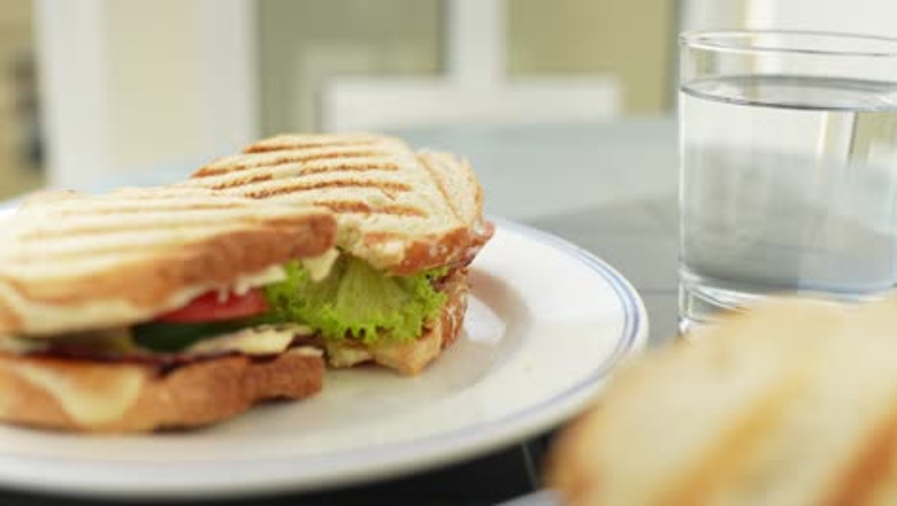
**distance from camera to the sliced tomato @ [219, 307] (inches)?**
24.6

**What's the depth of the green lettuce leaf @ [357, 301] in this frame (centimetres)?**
70.4

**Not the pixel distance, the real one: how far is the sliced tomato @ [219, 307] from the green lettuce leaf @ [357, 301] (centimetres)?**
9.1

